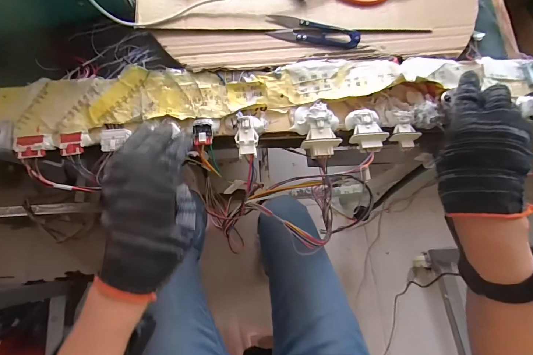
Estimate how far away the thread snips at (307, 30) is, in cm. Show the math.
Opposite edges: (268, 20), (360, 36)
Real size ≈ 12.1 cm
Size in the image = √((360 - 268)² + (36 - 20)²) = 93 px
Focal length ≈ 290 px
Distance = focal length · real size / size in the image = 290 · 12.1 / 93 = 37.7 cm
